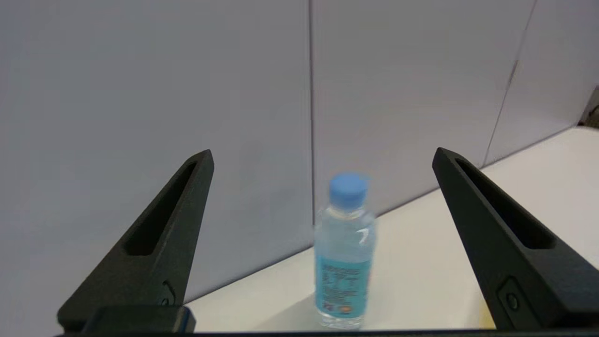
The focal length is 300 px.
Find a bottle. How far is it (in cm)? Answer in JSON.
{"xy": [344, 230], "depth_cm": 26.9}
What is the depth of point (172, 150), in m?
0.284
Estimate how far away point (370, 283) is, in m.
0.382
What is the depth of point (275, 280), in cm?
39.1
